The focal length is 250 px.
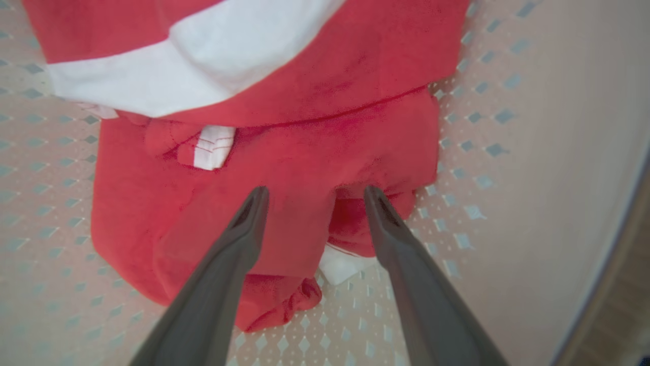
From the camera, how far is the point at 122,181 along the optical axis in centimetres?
15.6

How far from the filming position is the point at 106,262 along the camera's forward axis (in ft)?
0.503

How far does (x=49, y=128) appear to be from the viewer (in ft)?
0.434

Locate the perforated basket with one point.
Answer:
[507,152]

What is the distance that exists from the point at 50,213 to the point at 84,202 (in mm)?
20

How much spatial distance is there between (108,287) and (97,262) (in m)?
0.020

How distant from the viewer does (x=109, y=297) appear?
138mm

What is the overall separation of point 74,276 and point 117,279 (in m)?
0.021

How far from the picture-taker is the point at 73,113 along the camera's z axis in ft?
0.472

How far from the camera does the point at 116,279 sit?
5.84 inches

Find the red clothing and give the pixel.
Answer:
(304, 101)

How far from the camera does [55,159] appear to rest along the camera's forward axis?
0.137 meters

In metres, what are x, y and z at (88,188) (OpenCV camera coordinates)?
(-0.157, 0.009, 0.158)

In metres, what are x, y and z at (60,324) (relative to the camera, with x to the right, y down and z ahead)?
(-0.130, 0.073, 0.112)

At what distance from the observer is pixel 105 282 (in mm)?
143
